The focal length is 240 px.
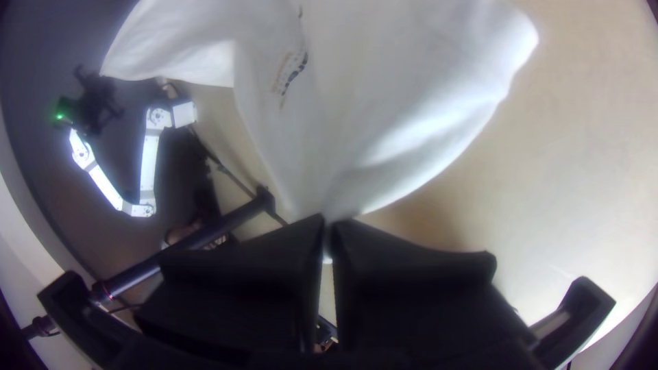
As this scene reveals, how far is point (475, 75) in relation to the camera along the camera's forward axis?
0.415ft

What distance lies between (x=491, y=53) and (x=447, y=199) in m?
0.13

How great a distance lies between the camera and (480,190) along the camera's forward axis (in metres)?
0.16

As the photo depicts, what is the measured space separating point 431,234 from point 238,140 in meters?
0.34

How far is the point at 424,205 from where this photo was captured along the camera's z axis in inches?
8.05

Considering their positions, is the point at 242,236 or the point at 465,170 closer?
the point at 465,170

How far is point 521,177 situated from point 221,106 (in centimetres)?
44.9

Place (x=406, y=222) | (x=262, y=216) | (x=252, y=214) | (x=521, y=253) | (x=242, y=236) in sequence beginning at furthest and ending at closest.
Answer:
(x=242, y=236), (x=262, y=216), (x=252, y=214), (x=406, y=222), (x=521, y=253)

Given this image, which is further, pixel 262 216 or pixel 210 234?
pixel 262 216

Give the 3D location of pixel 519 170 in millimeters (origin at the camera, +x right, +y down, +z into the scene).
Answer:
(145, 11, 136)

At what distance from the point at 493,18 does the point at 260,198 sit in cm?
39.4

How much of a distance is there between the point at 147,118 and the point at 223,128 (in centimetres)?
22.5

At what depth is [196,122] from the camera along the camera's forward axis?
0.53 meters

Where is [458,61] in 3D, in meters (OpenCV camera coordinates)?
(0.083, -0.062, 0.126)

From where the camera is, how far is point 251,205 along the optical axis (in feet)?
1.22

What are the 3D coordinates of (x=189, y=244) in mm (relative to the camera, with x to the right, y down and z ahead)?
(-206, 128, 285)

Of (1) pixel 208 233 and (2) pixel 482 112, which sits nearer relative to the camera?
(2) pixel 482 112

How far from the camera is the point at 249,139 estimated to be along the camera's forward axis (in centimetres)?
36.5

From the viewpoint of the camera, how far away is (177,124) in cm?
49.3

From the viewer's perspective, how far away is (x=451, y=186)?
18.1 centimetres

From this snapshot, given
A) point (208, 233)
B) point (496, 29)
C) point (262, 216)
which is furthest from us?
point (262, 216)

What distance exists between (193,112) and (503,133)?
0.61 meters

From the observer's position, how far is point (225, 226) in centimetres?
33.3
